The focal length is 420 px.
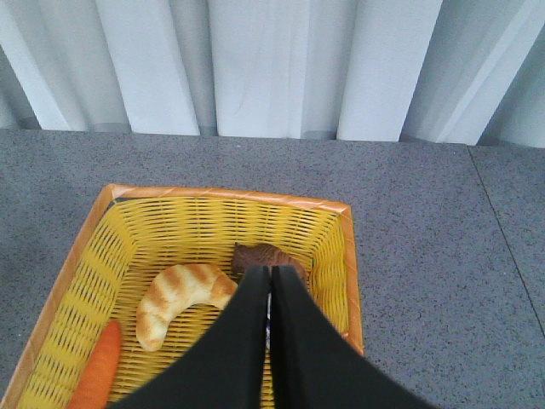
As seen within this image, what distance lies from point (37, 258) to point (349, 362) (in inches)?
20.28

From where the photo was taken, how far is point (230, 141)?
24.93 inches

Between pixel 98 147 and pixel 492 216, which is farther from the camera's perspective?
pixel 98 147

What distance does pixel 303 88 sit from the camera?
0.572 m

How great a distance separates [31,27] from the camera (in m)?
0.514

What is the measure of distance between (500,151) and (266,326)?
0.657 meters

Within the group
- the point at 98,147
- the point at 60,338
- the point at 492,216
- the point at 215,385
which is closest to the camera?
the point at 215,385

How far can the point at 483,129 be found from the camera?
2.097 feet

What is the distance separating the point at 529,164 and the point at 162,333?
565 mm

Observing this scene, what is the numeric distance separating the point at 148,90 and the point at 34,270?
0.266 m

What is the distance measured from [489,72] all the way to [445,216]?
191mm

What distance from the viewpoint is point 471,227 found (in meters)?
0.550

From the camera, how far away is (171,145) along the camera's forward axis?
62.2 centimetres

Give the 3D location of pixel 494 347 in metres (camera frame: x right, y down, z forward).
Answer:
(0.240, 0.163, 0.452)

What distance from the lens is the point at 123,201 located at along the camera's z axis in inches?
18.80

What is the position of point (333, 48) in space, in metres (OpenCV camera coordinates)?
(0.084, -0.192, 0.553)

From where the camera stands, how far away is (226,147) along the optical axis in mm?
624

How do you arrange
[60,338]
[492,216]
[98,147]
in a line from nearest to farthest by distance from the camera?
1. [60,338]
2. [492,216]
3. [98,147]

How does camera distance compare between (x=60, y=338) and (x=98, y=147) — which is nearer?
(x=60, y=338)

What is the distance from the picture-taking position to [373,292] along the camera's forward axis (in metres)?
0.487

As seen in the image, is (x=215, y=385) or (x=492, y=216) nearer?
(x=215, y=385)

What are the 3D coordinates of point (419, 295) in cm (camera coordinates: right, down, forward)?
(17.3, 11.6, 48.7)

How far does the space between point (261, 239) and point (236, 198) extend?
0.193ft
